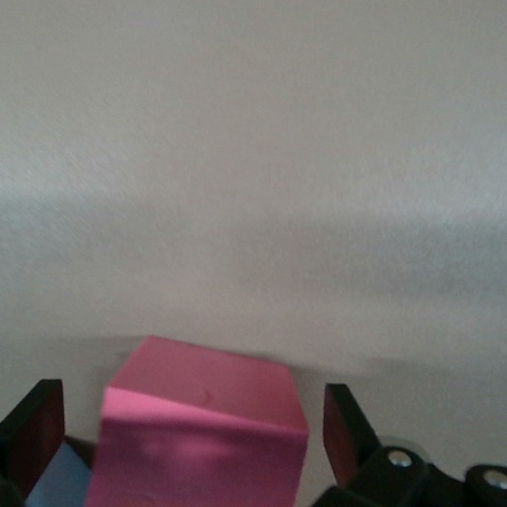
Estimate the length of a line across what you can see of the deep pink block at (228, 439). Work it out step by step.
True size ~ 5.8 cm
Edges: (102, 418), (304, 452)
Apparent size = sqrt((304 - 102)**2 + (452 - 418)**2) = 205 px
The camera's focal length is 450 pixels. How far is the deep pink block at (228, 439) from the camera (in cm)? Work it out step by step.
Depth = focal length * true size / apparent size = 450 * 5.8 / 205 = 12.7 cm
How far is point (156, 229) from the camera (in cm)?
18.5
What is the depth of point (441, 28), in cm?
17.6
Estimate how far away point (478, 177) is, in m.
0.18
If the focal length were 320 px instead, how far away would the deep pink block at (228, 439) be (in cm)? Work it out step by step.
Depth = focal length * true size / apparent size = 320 * 5.8 / 205 = 9.1 cm
